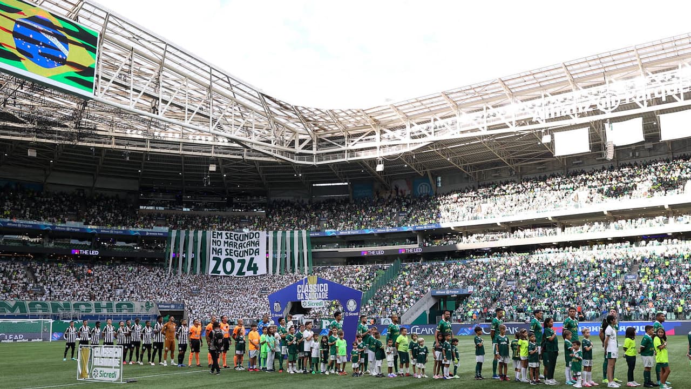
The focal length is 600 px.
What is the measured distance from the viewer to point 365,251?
6184cm

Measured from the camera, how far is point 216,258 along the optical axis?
57.1 meters

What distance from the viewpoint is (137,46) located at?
35469mm

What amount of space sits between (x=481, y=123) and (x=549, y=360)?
32.4 m

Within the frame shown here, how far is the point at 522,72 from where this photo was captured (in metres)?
38.8

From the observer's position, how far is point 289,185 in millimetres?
68375

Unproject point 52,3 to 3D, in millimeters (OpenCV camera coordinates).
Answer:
(-15046, -9786, 30703)

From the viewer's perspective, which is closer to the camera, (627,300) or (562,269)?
(627,300)

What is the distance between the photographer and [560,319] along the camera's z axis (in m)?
37.2

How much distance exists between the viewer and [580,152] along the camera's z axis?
4191 centimetres

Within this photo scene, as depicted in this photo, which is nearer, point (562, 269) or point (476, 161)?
point (562, 269)

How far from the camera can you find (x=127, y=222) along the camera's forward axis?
62.0 metres

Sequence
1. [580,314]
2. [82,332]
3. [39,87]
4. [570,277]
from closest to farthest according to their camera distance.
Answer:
[580,314]
[82,332]
[39,87]
[570,277]

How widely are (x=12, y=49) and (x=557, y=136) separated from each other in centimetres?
3453

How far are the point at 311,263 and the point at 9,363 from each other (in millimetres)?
37538

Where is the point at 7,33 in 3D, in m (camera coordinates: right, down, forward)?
(-15.09, -7.18, 26.75)

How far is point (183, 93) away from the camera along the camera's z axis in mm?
39406

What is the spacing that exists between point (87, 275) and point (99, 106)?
22.6 metres

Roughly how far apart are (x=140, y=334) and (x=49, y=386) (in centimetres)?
639

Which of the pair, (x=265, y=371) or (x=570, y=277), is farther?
(x=570, y=277)

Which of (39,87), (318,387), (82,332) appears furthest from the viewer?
(39,87)

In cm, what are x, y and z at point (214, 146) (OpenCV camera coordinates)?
(-1135, -414, 5191)

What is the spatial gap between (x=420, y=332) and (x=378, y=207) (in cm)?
2394
